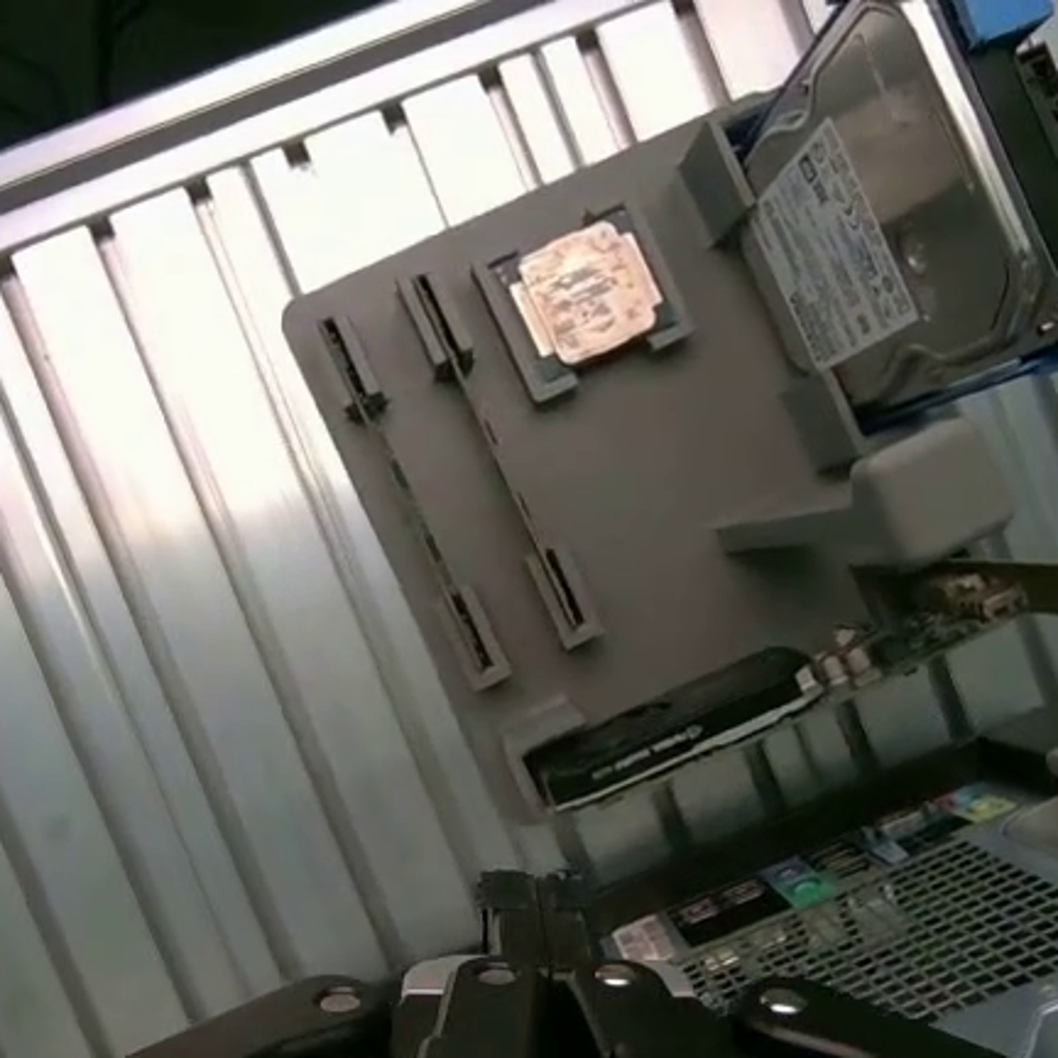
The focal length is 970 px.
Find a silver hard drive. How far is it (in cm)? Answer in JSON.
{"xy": [895, 243], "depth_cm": 26.4}
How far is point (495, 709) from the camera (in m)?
0.361
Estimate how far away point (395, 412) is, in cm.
35.9
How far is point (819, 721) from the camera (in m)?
0.377
